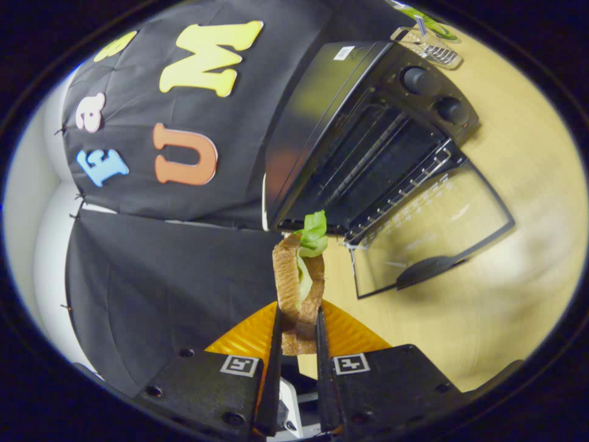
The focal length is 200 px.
Between the point at (359, 357) and the point at (207, 255), which is nearer the lens?
=> The point at (359, 357)
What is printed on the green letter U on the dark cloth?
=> The letter U is orange, not green, and nothing is visibly printed on it.
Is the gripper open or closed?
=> The gripper is closed around the item it is holding.
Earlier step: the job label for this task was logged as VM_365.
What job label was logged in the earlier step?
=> VM_365
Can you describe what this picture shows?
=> A fisheye view shows a gripper holding a piece of bread with something leafy and green, near an open black toaster oven on a light wooden surface, with colourful letters on dark cloth.
